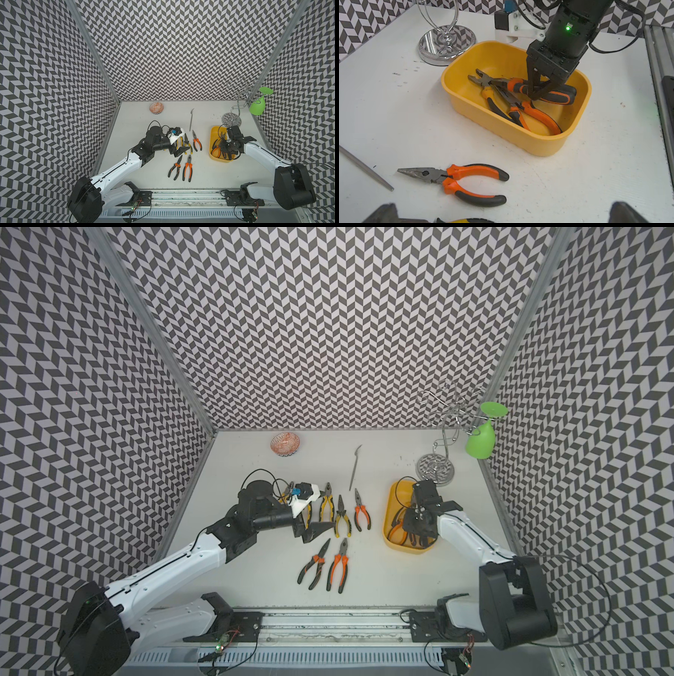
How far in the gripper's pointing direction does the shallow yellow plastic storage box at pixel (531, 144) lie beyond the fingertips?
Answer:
~196 mm
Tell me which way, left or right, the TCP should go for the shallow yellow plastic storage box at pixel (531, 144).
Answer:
right
